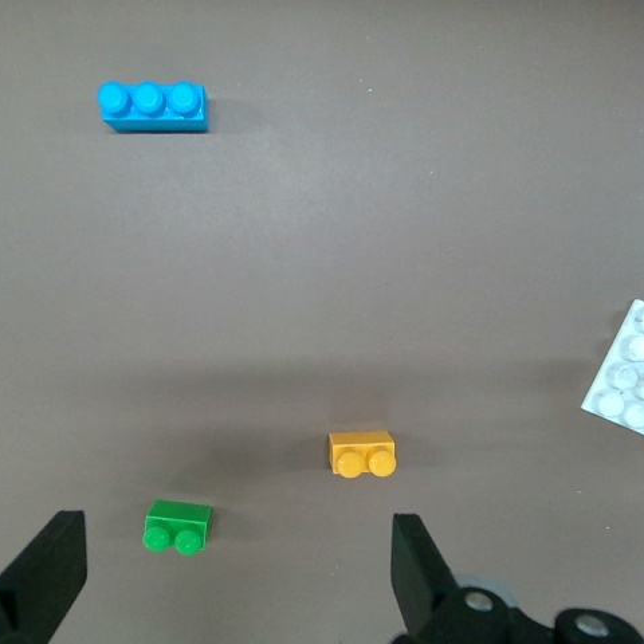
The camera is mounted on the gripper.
Q: If the two vertical halves of the frame changed places, would the blue brick near 153,106 be found to the left of the centre line?
A: no
Q: Hauling the orange-yellow block near 361,451 over to the blue brick near 153,106, which side of the orange-yellow block near 361,451 is the leading side, left or right?
A: left
Q: From the camera's view, a person staring at the green brick near 176,523 hears 'look at the orange-yellow block near 361,451'. Which way do they turn, right or left?
A: right
